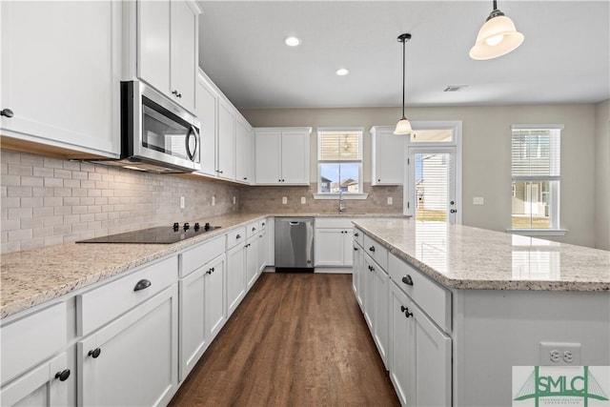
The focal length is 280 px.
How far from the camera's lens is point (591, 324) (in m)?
0.85

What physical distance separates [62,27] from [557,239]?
21.6 feet

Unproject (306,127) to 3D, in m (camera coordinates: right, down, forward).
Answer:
(0.02, -1.30, 4.84)

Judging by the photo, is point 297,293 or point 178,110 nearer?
point 178,110

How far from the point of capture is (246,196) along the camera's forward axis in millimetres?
5020

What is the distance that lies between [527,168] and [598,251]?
14.7ft

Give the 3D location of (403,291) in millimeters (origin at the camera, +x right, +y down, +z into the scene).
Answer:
(473, 420, 1357)

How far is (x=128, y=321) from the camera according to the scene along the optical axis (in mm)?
1105

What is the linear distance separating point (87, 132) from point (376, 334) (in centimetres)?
204

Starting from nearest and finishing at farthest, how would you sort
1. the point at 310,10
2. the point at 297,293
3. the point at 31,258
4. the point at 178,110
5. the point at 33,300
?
the point at 33,300 < the point at 31,258 < the point at 178,110 < the point at 310,10 < the point at 297,293

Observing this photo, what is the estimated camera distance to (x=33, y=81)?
100 cm

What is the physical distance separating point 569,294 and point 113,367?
1.55 meters

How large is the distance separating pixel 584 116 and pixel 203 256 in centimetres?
638

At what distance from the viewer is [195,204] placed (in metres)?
3.27

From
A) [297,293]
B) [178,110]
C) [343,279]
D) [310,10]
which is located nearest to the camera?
[178,110]

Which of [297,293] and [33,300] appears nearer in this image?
[33,300]

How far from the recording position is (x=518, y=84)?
154 inches

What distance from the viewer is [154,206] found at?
243 centimetres

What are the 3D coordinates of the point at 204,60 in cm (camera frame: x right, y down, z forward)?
(-114, -162, 321)

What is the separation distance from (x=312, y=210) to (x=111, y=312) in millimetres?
4061

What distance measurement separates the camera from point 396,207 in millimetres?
4895

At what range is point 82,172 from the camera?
1.64m

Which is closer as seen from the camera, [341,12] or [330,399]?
[330,399]
